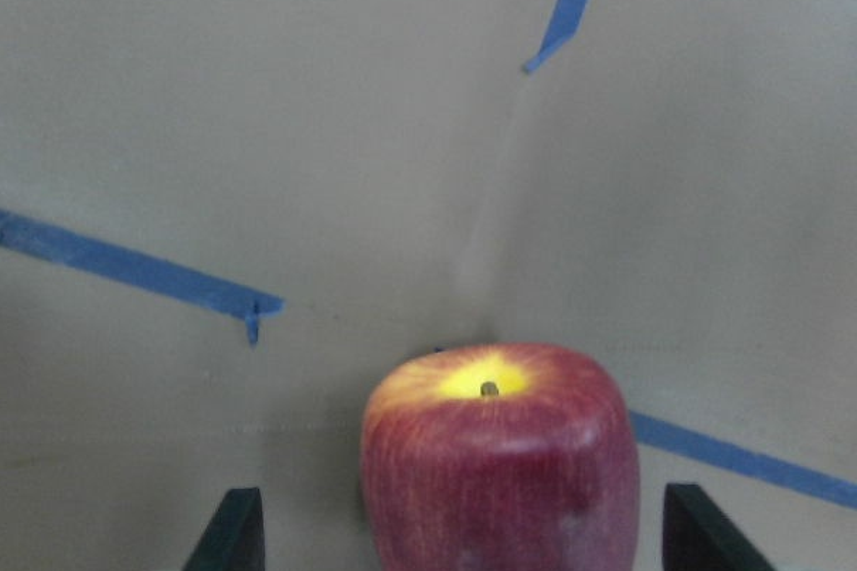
**Question:** Where along the depth axis is the dark maroon apple seen at (499, 466), counting from the camera? Answer in inches. A rough figure will do. Leave out the unit.
**Answer:** 6

**Question:** in the cam frame, jaws up or down toward the dark maroon apple seen at (499, 466)
**Answer:** up

